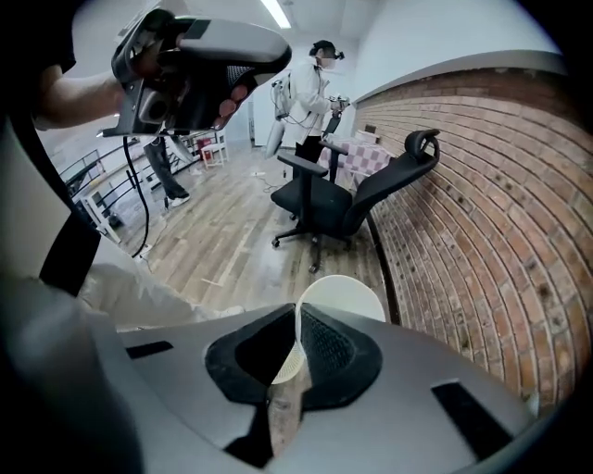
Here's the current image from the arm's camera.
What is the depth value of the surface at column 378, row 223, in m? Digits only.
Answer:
1.255
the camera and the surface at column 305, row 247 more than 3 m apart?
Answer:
no
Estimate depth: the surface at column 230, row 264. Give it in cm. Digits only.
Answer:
103.0
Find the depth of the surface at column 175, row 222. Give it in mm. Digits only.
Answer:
1329
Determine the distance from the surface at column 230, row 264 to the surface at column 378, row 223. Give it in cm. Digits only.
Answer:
138.5
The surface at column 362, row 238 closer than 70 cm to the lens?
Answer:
no
